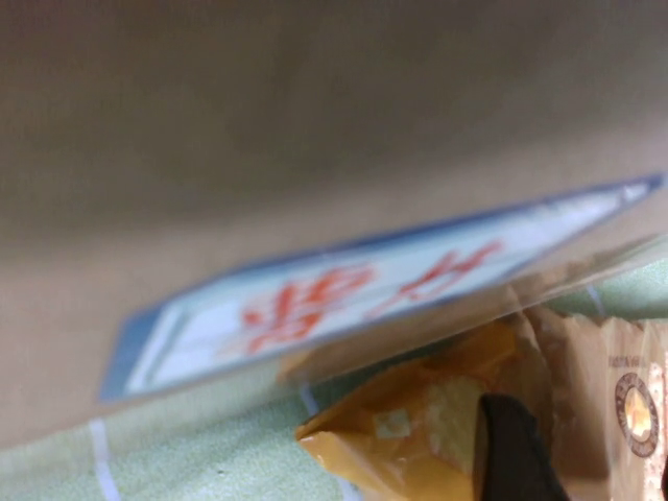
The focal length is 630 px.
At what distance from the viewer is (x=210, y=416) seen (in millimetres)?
149

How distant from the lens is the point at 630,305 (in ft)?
0.687

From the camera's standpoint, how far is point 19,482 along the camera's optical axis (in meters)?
0.132

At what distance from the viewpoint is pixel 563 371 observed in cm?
17.2

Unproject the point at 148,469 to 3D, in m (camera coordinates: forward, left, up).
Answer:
(0.142, 0.041, -0.047)

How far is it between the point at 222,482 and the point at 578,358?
0.327 ft

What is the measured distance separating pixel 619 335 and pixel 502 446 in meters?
0.119

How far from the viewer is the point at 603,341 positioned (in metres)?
0.182

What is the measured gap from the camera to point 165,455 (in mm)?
144

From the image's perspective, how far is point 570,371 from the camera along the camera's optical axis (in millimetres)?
172

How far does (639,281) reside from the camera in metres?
0.213

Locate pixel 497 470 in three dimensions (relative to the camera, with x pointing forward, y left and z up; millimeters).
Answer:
(79, -21, -26)

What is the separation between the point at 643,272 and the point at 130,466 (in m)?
0.173

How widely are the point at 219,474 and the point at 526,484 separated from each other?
9.0cm

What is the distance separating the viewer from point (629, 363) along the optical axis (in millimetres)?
186

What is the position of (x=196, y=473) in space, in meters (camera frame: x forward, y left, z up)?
(0.146, 0.031, -0.050)

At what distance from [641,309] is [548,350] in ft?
0.187
